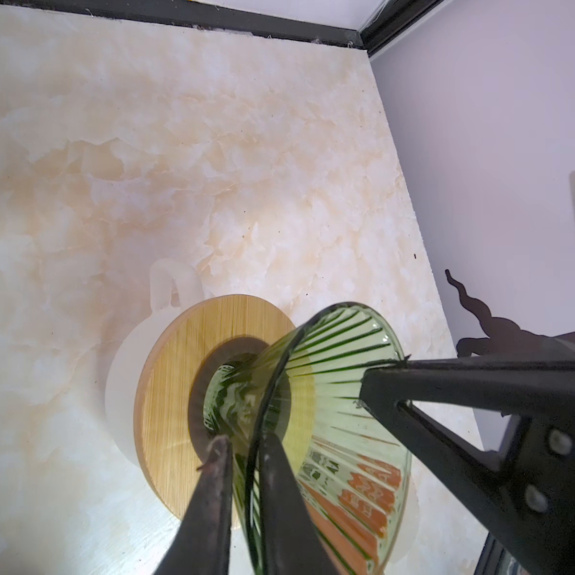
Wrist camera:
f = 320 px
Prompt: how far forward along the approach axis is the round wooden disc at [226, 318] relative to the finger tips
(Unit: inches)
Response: 2.7

